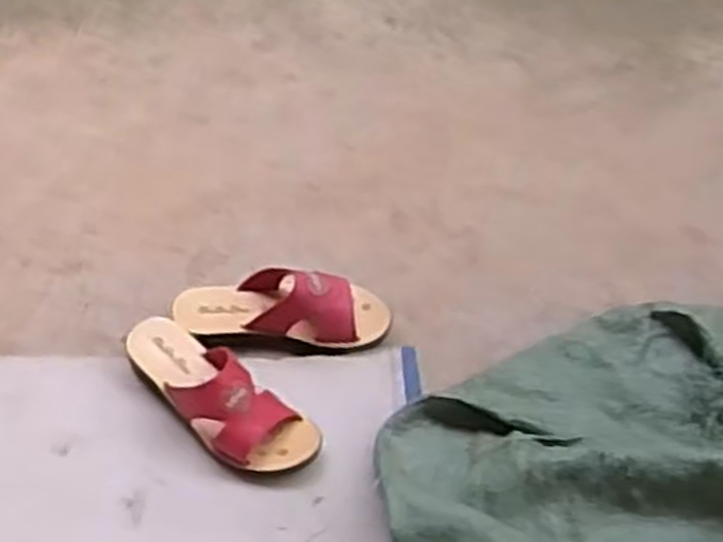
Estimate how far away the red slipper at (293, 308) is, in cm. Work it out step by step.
Edges: (174, 298), (391, 321)
Actual span across the view ~ 23.7 cm
Span in pixels = sqrt((391 - 174)**2 + (321 - 298)**2) = 218 px
Focal length ~ 1030 px
Depth = focal length * actual span / span in pixels = 1030 * 23.7 / 218 = 112.0 cm
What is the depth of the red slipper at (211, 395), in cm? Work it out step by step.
Edges: (134, 325), (298, 469)
Actual span across the view ~ 22.0 cm
Span in pixels = sqrt((298 - 134)**2 + (469 - 325)**2) = 218 px
Depth = focal length * actual span / span in pixels = 1030 * 22.0 / 218 = 103.9 cm
